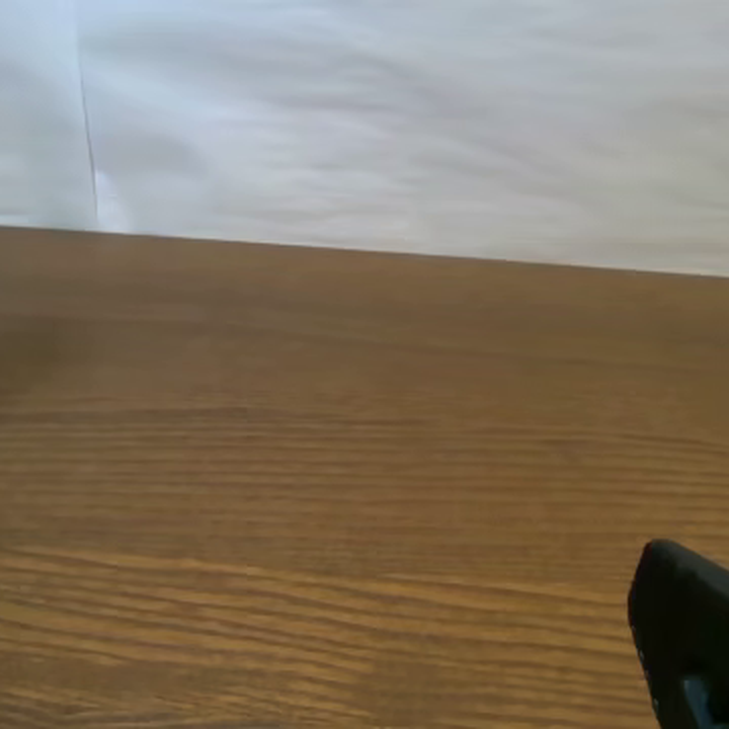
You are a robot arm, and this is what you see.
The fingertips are 17 cm off the tabletop.
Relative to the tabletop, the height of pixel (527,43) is 19 cm.
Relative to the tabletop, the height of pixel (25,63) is 15 cm.
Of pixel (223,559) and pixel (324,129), pixel (324,129) is higher.
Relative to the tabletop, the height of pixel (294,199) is 5 cm.
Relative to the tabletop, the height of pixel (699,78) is 18 cm.
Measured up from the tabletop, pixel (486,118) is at 13 cm.
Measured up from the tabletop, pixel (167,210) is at 3 cm.
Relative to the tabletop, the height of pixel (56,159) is 7 cm.
